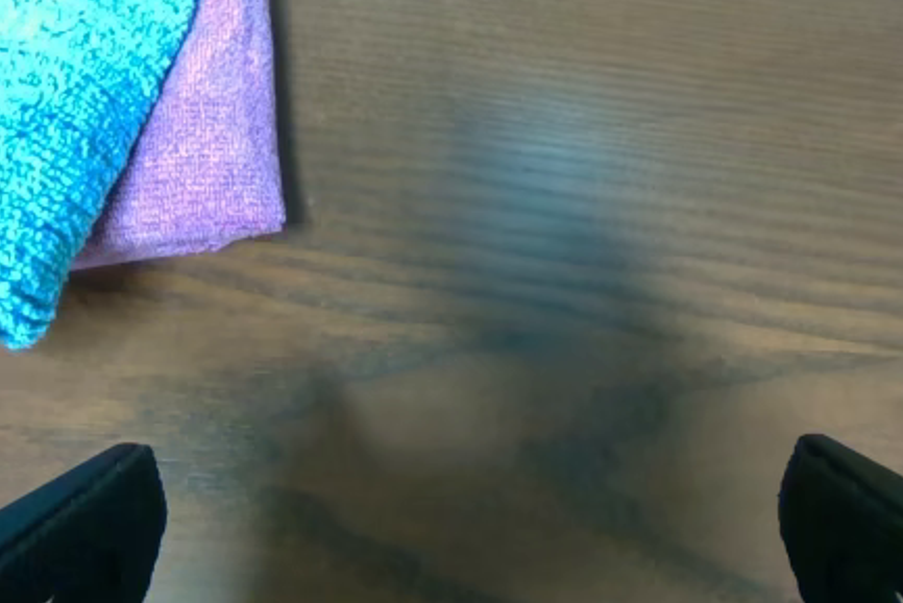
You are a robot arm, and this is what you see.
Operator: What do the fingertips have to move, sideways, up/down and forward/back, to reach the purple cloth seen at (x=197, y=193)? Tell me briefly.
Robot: Roughly 64 millimetres left, 8 millimetres up and 83 millimetres forward.
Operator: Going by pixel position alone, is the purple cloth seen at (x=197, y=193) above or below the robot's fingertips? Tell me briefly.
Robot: In the picture, the purple cloth seen at (x=197, y=193) is above the robot's fingertips.
